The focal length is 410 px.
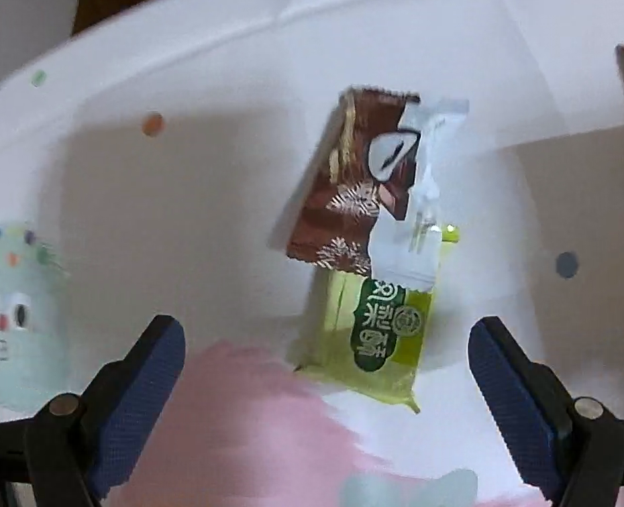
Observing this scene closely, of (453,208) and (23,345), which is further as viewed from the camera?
(23,345)

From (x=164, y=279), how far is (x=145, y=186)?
45 mm

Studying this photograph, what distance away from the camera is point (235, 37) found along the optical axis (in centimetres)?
18.2

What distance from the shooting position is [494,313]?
5.76 inches

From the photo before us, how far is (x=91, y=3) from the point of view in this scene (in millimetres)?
1033

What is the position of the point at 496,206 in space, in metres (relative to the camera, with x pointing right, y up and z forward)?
(0.073, 0.017, 0.151)

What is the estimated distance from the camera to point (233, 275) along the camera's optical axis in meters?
0.167

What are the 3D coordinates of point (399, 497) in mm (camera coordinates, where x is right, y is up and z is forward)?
(34, -100, 144)

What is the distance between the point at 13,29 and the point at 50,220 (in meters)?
0.985

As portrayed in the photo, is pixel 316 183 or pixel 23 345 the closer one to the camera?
pixel 316 183

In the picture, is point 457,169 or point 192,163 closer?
point 457,169

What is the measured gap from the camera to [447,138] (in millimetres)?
155

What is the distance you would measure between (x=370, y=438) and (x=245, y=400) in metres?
0.052

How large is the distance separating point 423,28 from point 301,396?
16.9 cm

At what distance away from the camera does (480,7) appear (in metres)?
0.160

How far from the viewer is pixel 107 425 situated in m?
0.070

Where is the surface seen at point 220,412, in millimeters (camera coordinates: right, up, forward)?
(-38, -67, 162)

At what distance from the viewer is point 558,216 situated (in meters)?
0.145

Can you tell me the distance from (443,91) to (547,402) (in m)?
0.133

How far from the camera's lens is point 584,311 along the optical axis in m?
0.139

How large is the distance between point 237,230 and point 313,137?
50 millimetres
